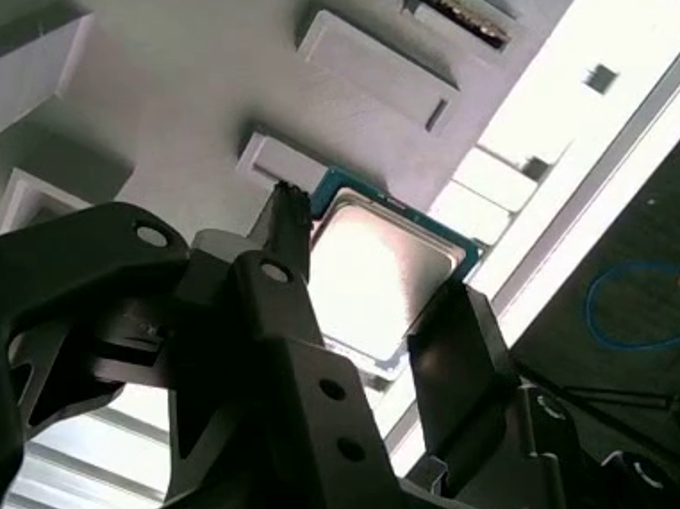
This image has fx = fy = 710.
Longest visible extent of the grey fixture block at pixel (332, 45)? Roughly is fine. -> 6 cm.
